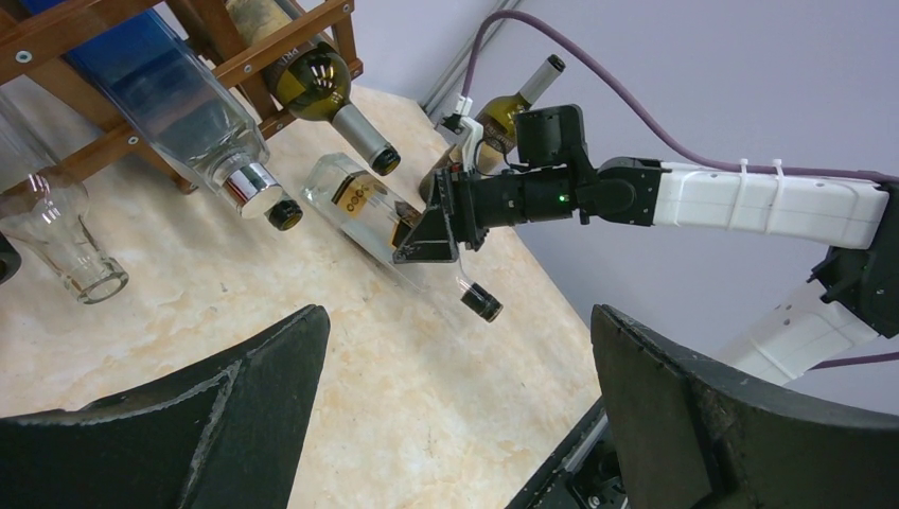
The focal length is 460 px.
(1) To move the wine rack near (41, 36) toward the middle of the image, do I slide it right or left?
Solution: right
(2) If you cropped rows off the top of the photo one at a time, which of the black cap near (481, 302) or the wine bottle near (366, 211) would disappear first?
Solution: the wine bottle
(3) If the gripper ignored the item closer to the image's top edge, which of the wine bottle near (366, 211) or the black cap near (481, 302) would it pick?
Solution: the black cap
